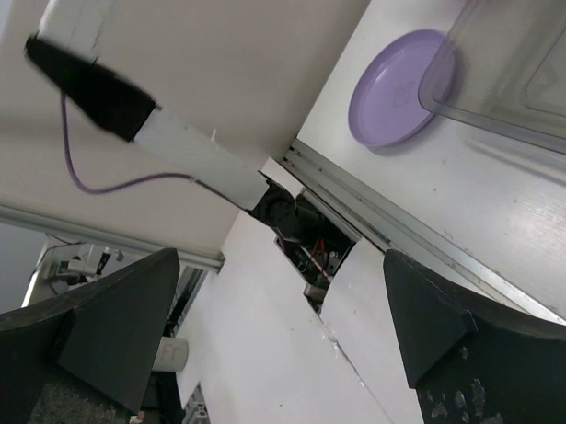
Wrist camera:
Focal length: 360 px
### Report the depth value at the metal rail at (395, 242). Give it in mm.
508 millimetres or so.

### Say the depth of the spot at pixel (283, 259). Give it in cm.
Looks like 70.7 centimetres.

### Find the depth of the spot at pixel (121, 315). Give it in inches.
About 4.0 inches from the camera.

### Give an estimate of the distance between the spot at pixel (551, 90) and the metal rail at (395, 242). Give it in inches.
I'd say 10.1 inches.

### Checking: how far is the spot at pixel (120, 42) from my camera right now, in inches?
Maybe 26.1 inches.

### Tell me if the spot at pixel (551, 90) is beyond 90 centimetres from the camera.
nope

